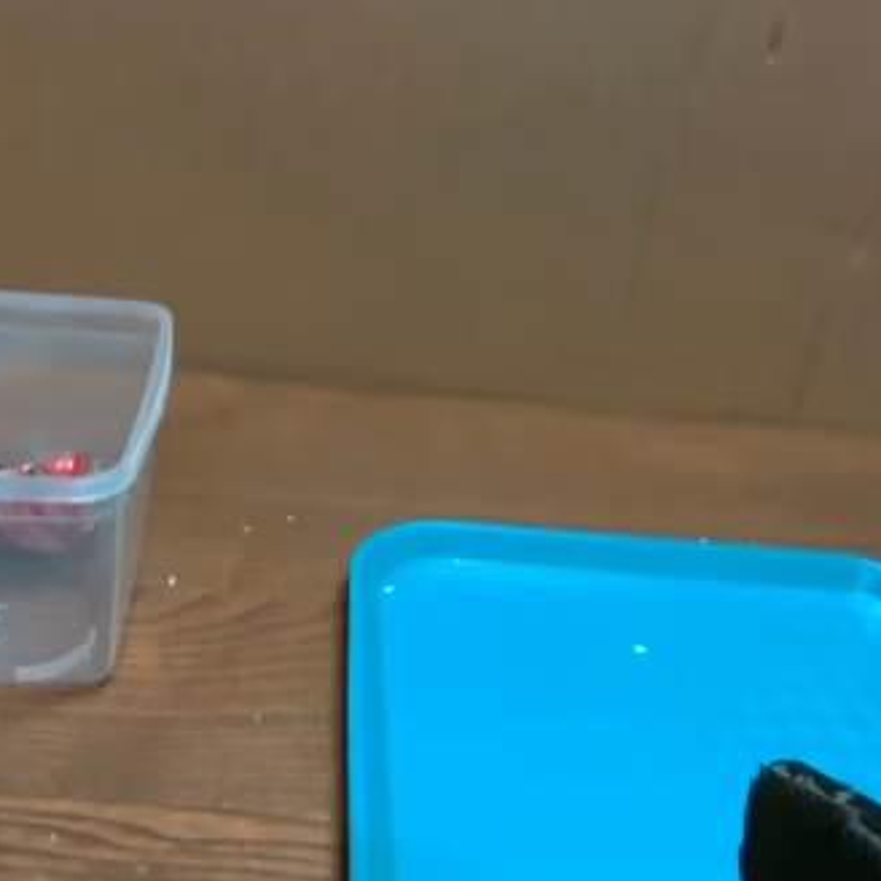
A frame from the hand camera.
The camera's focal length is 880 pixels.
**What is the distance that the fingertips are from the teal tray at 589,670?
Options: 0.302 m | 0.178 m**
0.302 m

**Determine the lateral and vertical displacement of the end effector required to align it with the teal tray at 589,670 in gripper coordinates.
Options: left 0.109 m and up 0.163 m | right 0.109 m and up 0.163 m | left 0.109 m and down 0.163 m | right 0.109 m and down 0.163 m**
right 0.109 m and down 0.163 m

